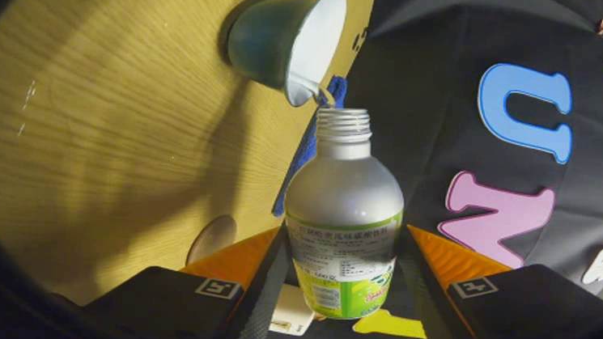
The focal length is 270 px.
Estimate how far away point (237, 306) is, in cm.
7.2
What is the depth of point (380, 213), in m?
0.115
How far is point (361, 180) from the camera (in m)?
0.118
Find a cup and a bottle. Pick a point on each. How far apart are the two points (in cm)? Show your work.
Cup: pixel (286, 31), depth ≈ 9.9 cm
Bottle: pixel (344, 197), depth ≈ 11.4 cm
Gap across the image ≈ 8.3 cm
Depth gap = 11.4 - 9.9 = 1.5 cm
Total distance = √(gap across the image² + depth gap²) = √(8.3² + 1.5²) = 8.4 cm
